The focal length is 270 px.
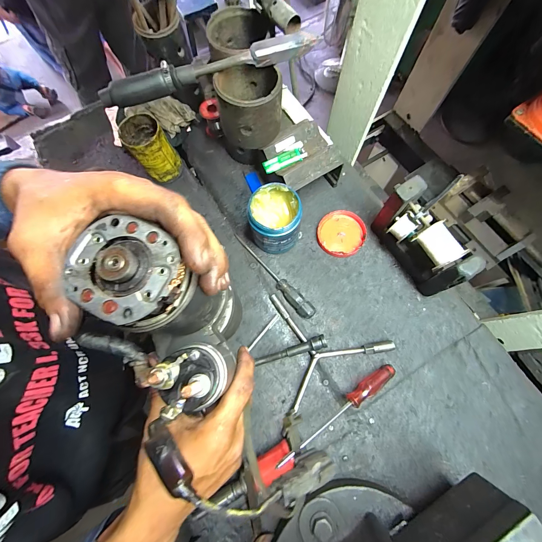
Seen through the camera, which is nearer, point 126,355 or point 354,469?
point 126,355

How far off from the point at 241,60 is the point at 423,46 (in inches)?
26.89

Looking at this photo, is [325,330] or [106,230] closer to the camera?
[106,230]

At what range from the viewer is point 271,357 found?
458 millimetres

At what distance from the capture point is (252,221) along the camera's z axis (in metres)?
0.437

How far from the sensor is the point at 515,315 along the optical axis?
23.62 inches

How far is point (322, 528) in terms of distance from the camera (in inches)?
14.11

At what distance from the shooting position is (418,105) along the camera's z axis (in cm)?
84.8

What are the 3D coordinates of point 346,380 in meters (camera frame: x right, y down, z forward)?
(0.127, 0.183, 0.452)

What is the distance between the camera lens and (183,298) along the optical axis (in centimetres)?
18.2

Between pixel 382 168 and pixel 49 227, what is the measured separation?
1.183 m

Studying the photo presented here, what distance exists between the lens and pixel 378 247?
521 millimetres

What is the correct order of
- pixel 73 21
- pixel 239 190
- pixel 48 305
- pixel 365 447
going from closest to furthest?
pixel 48 305, pixel 365 447, pixel 239 190, pixel 73 21

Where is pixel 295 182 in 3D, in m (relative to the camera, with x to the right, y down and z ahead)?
(0.043, -0.156, 0.474)

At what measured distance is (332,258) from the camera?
0.517 meters

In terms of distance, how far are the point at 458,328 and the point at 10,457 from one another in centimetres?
60.1

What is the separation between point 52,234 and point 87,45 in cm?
149.4

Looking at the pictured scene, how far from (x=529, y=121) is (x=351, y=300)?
0.427 metres

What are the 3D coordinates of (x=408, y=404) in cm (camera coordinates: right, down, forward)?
(22.8, 22.3, 44.8)

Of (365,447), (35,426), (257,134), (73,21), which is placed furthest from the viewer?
(73,21)

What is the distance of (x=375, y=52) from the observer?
1.729 feet

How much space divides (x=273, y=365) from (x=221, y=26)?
53.5 cm
